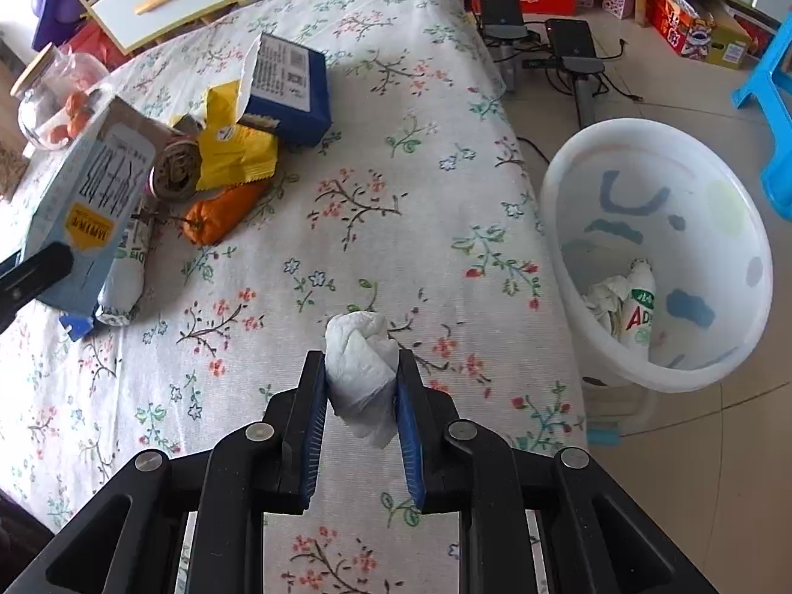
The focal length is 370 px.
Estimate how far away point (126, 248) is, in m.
0.213
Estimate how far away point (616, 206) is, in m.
0.279
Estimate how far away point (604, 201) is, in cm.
27.7
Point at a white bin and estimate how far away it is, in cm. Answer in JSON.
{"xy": [633, 188], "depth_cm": 25.0}
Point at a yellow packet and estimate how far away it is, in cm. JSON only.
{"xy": [236, 155], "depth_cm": 22.5}
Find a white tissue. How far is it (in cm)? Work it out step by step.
Pixel: (359, 350)
Endpoints: (327, 379), (394, 380)
Apparent size = sqrt((394 - 327)^2 + (380 - 379)^2) = 67 px
Physical size ≈ 2.0 cm
Depth = focal length * physical size / apparent size = 370 * 2.0 / 67 = 11.0 cm
